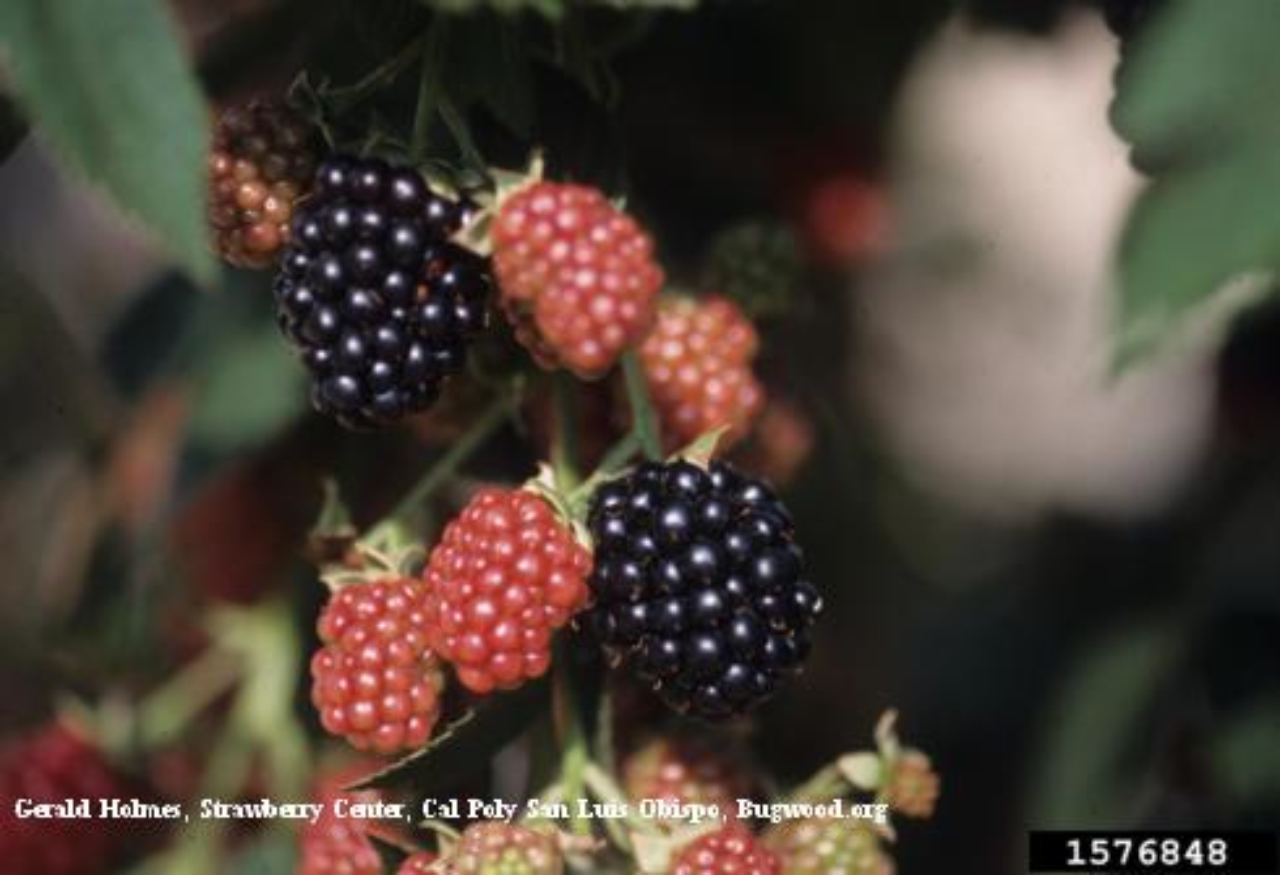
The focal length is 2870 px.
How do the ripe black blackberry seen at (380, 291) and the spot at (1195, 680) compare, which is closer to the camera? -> ripe black blackberry seen at (380, 291)
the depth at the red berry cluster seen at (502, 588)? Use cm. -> 26.8
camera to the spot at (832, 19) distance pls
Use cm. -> 36.5
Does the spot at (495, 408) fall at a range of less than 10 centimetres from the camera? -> no
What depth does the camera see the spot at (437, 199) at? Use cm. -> 27.5
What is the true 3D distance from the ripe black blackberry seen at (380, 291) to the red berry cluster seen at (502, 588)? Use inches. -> 1.2
